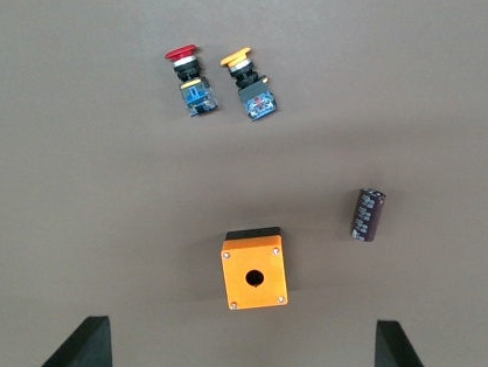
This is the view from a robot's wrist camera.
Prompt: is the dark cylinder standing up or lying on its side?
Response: it's lying on its side.

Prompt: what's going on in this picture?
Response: a few electrical parts, including two push buttons, a box with a hole in it and a small cylinder, are spread out on a plain surface with gripper tips at the bottom edge.

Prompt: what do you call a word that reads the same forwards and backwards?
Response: a palindrome

Prompt: Using the camera on my hand, how far up or down is the red-capped button at (x=187, y=77) from where I point (cm)? Use a full sentence.
Response: In the wrist view, the vertical jog that puts the tool tip in line with the red-capped button at (x=187, y=77) is 12.0cm up.

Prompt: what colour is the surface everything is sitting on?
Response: greyish brown

